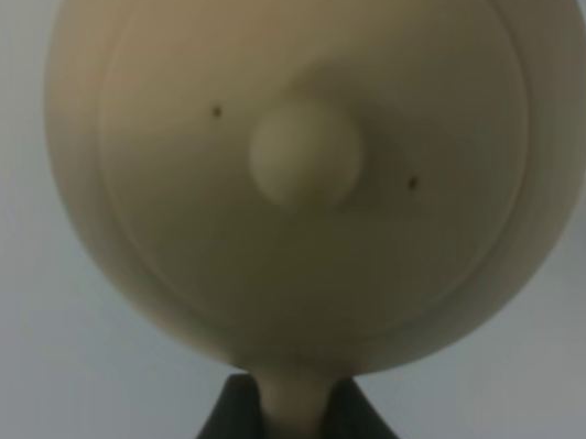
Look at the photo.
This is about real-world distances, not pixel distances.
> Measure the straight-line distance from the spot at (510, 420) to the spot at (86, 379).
14.9 cm
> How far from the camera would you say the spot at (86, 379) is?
23.3 cm
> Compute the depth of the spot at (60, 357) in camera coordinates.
23.1 cm
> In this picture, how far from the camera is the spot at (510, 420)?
23.8 cm
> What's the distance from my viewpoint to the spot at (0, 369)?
23.1 cm
